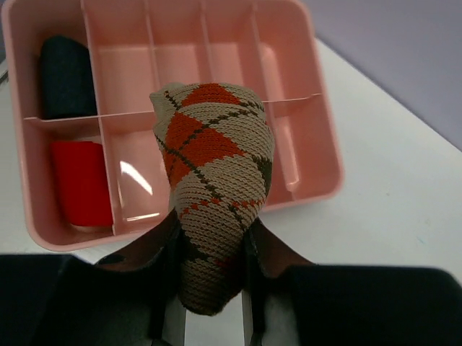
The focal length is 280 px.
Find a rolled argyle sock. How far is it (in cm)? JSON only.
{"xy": [213, 180], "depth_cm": 10.3}
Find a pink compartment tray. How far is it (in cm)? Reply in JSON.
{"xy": [317, 130], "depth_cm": 32.8}
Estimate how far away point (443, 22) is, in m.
0.31
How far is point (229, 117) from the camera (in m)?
0.11
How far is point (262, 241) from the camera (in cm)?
9.2
